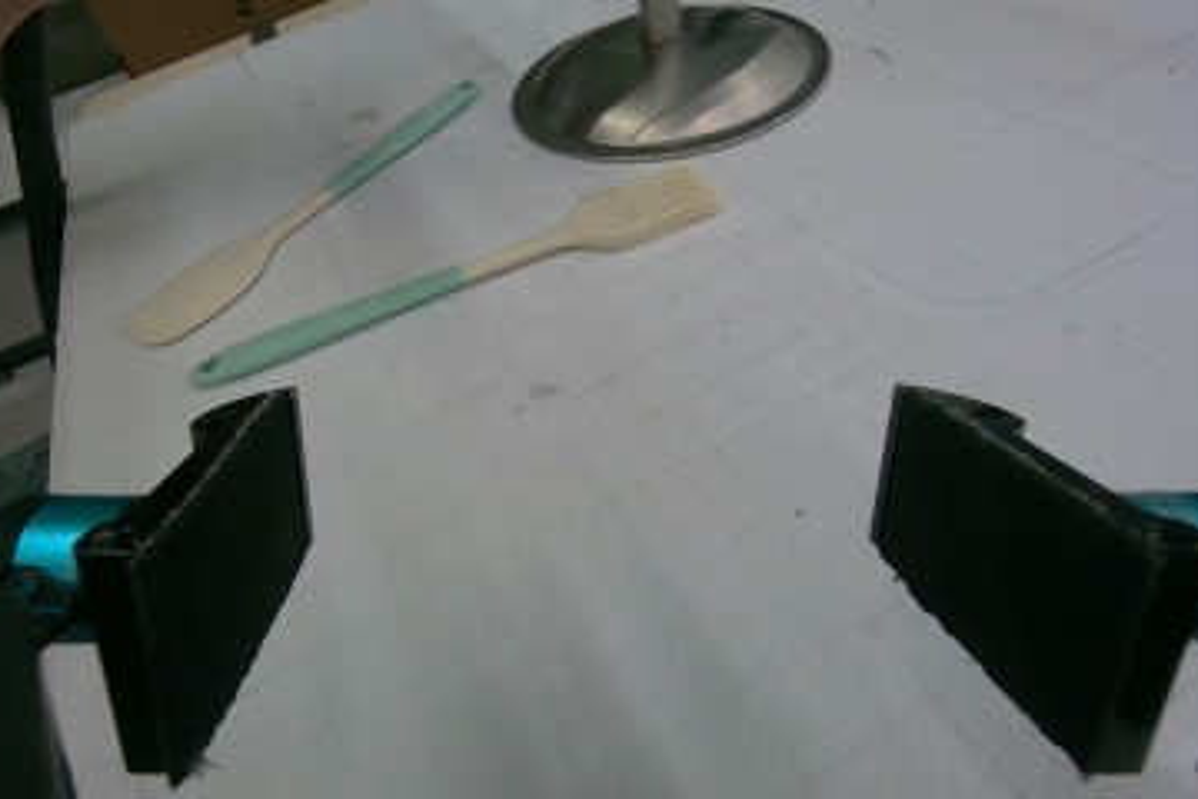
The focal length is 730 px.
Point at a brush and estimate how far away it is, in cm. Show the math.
Location: (637, 211)
Edges: (198, 367), (709, 186)
Size in pixels = √((709 − 198)² + (367 − 186)²) = 542 px
True size ≈ 20.2 cm
Depth = focal length × true size ÷ size in pixels = 730 × 20.2 ÷ 542 = 27.2 cm
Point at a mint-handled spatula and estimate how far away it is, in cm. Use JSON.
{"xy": [204, 291], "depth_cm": 30.8}
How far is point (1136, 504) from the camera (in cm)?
6.7
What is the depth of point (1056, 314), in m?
0.204
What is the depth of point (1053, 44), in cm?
29.3
